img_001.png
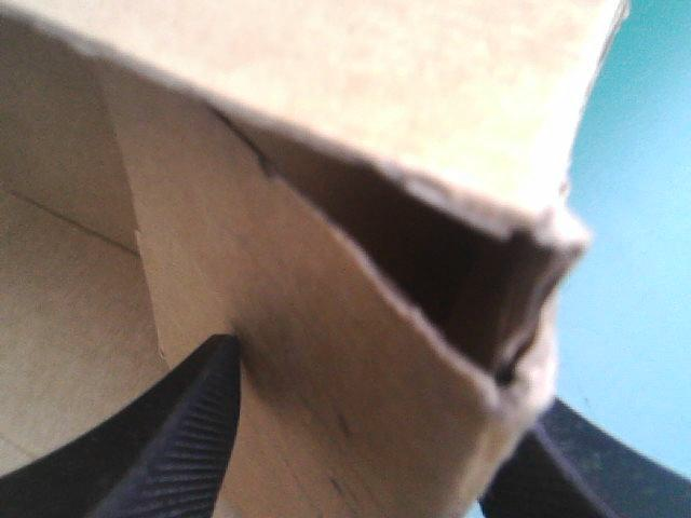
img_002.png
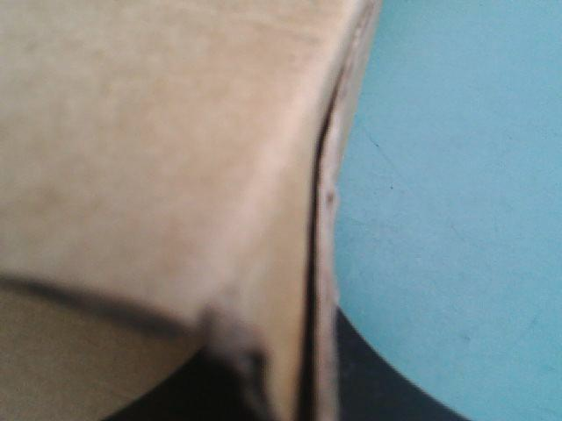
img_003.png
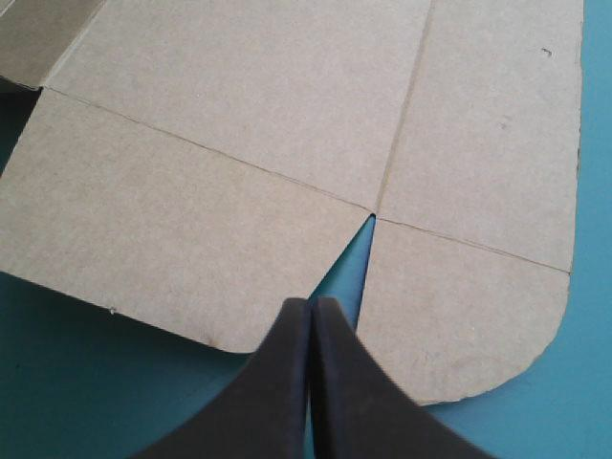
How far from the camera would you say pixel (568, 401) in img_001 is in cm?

approximately 24.1 cm

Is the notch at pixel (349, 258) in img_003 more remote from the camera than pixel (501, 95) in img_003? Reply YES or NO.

NO

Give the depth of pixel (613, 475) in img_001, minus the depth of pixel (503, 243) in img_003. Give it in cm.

-17.0 cm

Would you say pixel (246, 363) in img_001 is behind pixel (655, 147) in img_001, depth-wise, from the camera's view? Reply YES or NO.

NO

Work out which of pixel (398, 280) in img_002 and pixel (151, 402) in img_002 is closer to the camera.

pixel (151, 402) in img_002

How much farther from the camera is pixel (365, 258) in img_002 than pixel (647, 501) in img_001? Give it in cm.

17.9 cm

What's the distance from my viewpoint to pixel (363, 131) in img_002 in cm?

approximately 25.8 cm

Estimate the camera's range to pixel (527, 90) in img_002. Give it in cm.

approximately 25.4 cm

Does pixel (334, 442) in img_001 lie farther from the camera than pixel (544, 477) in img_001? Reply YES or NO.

YES

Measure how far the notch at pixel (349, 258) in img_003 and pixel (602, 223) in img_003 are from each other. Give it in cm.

approximately 13.3 cm

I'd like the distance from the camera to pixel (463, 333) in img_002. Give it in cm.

approximately 23.1 cm

